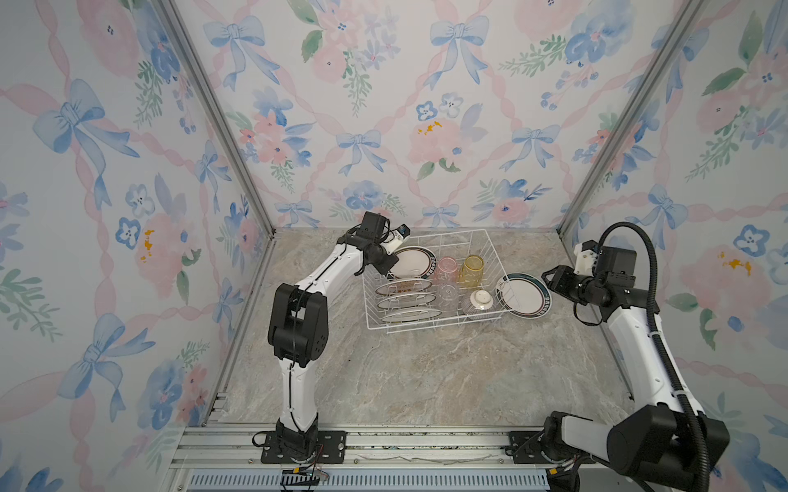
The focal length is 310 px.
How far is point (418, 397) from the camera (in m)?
0.834
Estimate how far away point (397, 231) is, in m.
0.864
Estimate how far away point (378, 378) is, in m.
0.864
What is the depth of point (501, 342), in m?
0.936
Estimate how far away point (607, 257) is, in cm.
61.9
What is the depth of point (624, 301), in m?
0.535
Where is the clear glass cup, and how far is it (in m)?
(381, 348), 0.921 m
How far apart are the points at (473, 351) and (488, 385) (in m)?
0.102
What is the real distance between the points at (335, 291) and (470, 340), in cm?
51.0
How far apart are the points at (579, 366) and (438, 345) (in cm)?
40.8
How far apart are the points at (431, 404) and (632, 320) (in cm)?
52.3
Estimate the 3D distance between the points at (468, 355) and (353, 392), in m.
0.345
